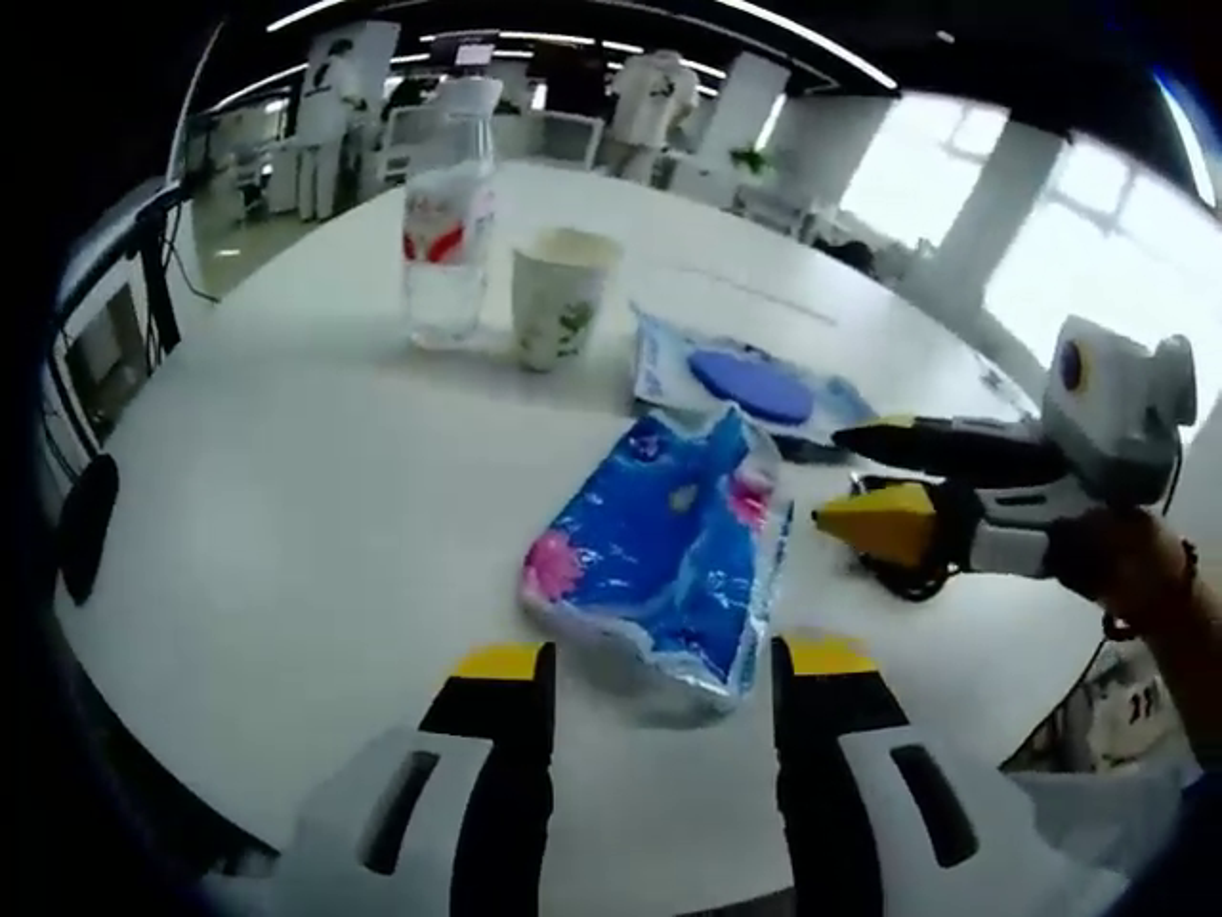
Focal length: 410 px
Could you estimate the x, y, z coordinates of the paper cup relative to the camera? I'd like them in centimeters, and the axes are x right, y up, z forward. (-4.7, 10.4, 19.1)
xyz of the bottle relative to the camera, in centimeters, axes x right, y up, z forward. (-11.0, 14.1, 16.5)
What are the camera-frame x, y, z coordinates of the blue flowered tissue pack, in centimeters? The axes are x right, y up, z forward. (0.3, -4.1, 17.6)
